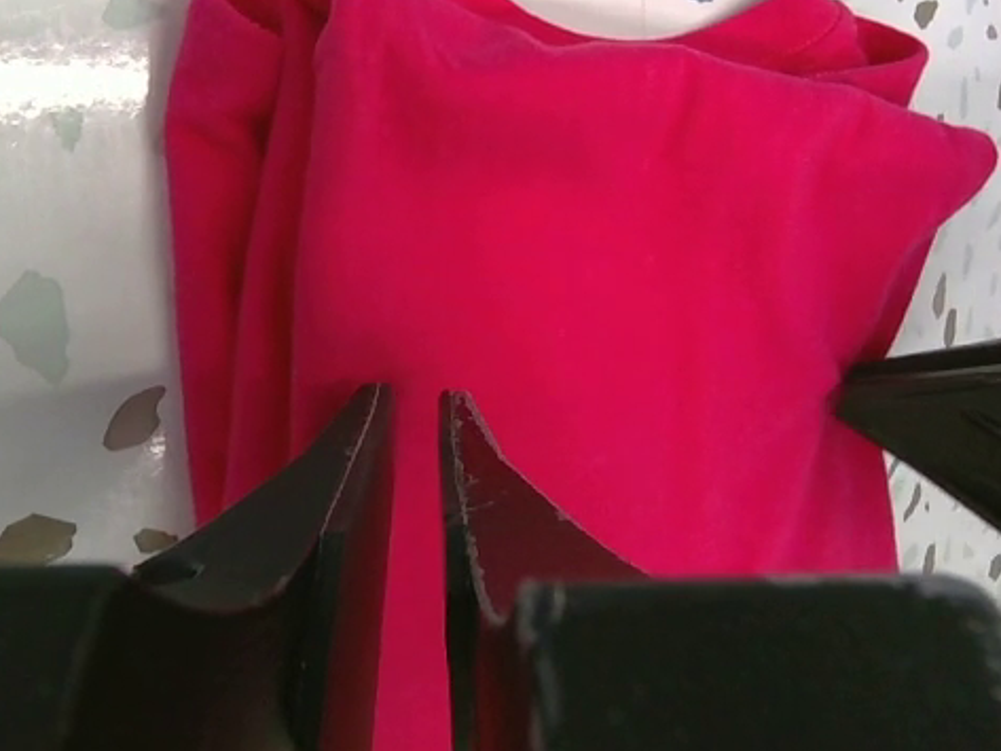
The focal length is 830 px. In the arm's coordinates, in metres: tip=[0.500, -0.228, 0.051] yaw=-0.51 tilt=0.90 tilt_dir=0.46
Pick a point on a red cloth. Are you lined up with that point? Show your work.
Red cloth: at (642, 244)
Going straight down, the gripper lands at: (320, 360)
Error right in the image: about 0.079 m
Error up in the image: about 0.022 m
Image right, in the arm's axes = (cos(yaw), sin(yaw)) = (cos(-0.51), sin(-0.51)) = (0.873, -0.488)
Image up, in the arm's axes = (-sin(yaw), cos(yaw)) = (0.488, 0.873)
Move = error right * image right + error up * image up = 0.079 * (0.873, -0.488) + 0.022 * (0.488, 0.873) = (0.080, -0.019) m
Goal = tip + move = (0.500, -0.228) + (0.080, -0.019) = (0.580, -0.247) m
Distance to move = sqrt(0.080^2 + (-0.019)^2) = 0.082 m
Lined up (within 0.02 m)? 0.082 >= 0.02, so no
